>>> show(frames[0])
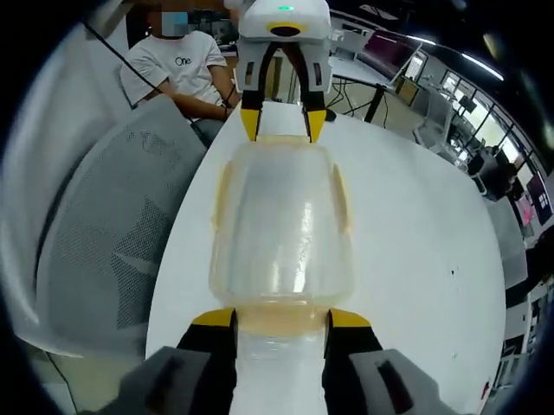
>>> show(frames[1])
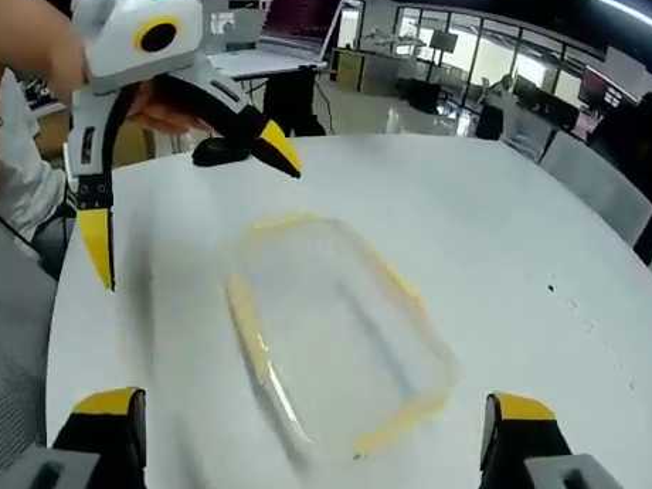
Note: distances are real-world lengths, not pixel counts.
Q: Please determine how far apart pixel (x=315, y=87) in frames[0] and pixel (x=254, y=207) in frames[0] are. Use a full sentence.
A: In the real scene, pixel (x=315, y=87) in frames[0] and pixel (x=254, y=207) in frames[0] are separated by 15.0 cm, point to point.
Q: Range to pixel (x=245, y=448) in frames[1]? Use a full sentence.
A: From the lens, pixel (x=245, y=448) in frames[1] is about 16.7 cm away.
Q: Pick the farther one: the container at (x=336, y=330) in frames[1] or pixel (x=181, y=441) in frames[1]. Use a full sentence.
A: Between pixel (x=181, y=441) in frames[1] and the container at (x=336, y=330) in frames[1], the one that lies farther from the camera is the container at (x=336, y=330) in frames[1].
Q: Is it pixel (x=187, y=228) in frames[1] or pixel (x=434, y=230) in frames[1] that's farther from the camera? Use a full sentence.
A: Between pixel (x=187, y=228) in frames[1] and pixel (x=434, y=230) in frames[1], the object deeper in the scene is pixel (x=434, y=230) in frames[1].
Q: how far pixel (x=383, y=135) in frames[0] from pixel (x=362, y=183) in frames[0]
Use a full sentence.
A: From pixel (x=383, y=135) in frames[0] to pixel (x=362, y=183) in frames[0] it is 29.3 cm.
